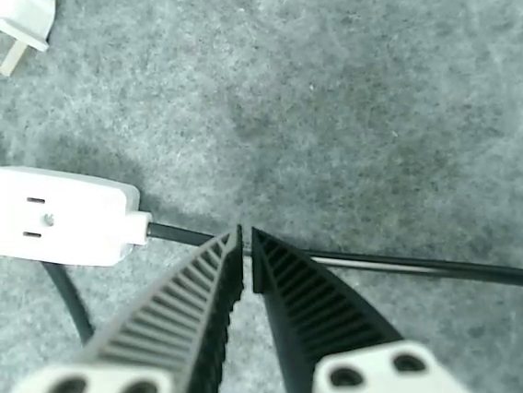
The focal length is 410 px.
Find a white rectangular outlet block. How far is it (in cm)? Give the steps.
Location: (61, 216)
Endpoints: (66, 264), (78, 174)
Apparent span = sqrt((78 - 66)^2 + (264 - 174)^2) = 91 px
Physical span: about 3.1 cm
Depth = focal length * physical span / apparent span = 410 * 3.1 / 91 = 14.0 cm
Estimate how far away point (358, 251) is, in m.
0.141
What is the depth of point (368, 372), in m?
0.072
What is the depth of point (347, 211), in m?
0.142
